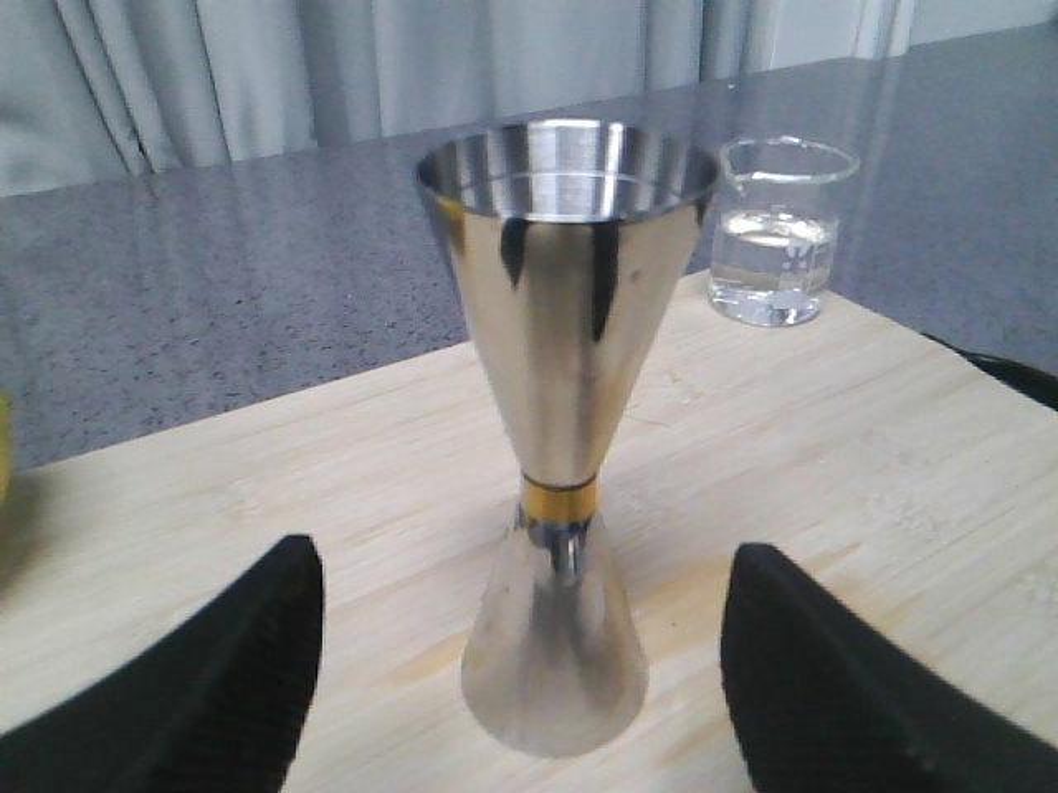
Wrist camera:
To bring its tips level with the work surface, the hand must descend 2.5 inches.
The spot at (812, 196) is 2.1 inches above the work surface.
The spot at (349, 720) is 0.0 inches above the work surface.
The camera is 5.9 inches above the work surface.
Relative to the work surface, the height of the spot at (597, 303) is 3.9 inches.
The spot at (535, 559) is 1.6 inches above the work surface.
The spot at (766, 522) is 0.0 inches above the work surface.
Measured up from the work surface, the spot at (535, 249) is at 4.3 inches.
